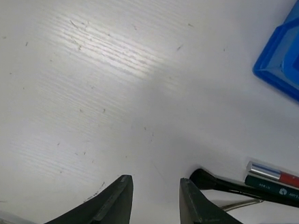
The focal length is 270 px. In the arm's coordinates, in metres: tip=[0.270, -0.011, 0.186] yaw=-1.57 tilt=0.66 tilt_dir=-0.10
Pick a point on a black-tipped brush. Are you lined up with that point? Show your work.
Black-tipped brush: at (219, 182)
Going straight down, the gripper lands at: (149, 133)
Gap right in the picture ~ 0.086 m
Gap up in the picture ~ -0.060 m
Picture right, in the arm's axes = (cos(yaw), sin(yaw)) = (cos(-1.57), sin(-1.57)) = (0.001, -1.000)
Picture up, in the arm's axes = (-sin(yaw), cos(yaw)) = (1.000, 0.001)
Move = gap right * picture right + gap up * picture up = 0.086 * (0.001, -1.000) + (-0.060) * (1.000, 0.001) = (-0.060, -0.086) m
Goal = tip + move = (0.270, -0.011) + (-0.060, -0.086) = (0.210, -0.097) m
Length of the move = sqrt((-0.060)**2 + (-0.086)**2) = 0.105 m
Lined up (within 0.02 m)? 0.105 >= 0.02, so no
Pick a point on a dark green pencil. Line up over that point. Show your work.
Dark green pencil: at (287, 192)
Going straight down, the gripper lands at: (149, 133)
Gap right in the picture ~ 0.173 m
Gap up in the picture ~ -0.073 m
Picture right, in the arm's axes = (cos(yaw), sin(yaw)) = (cos(-1.57), sin(-1.57)) = (0.001, -1.000)
Picture up, in the arm's axes = (-sin(yaw), cos(yaw)) = (1.000, 0.001)
Move = gap right * picture right + gap up * picture up = 0.173 * (0.001, -1.000) + (-0.073) * (1.000, 0.001) = (-0.073, -0.173) m
Goal = tip + move = (0.270, -0.011) + (-0.073, -0.173) = (0.197, -0.184) m
Length of the move = sqrt((-0.073)**2 + (-0.173)**2) = 0.188 m
Lined up before moving (within 0.02 m)? 0.188 >= 0.02, so no
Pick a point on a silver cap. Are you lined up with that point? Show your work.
Silver cap: at (263, 170)
Going straight down, the gripper lands at: (149, 133)
Gap right in the picture ~ 0.140 m
Gap up in the picture ~ -0.044 m
Picture right, in the arm's axes = (cos(yaw), sin(yaw)) = (cos(-1.57), sin(-1.57)) = (0.001, -1.000)
Picture up, in the arm's axes = (-sin(yaw), cos(yaw)) = (1.000, 0.001)
Move = gap right * picture right + gap up * picture up = 0.140 * (0.001, -1.000) + (-0.044) * (1.000, 0.001) = (-0.044, -0.140) m
Goal = tip + move = (0.270, -0.011) + (-0.044, -0.140) = (0.226, -0.151) m
Length of the move = sqrt((-0.044)**2 + (-0.140)**2) = 0.147 m
Lined up (within 0.02 m)? 0.147 >= 0.02, so no
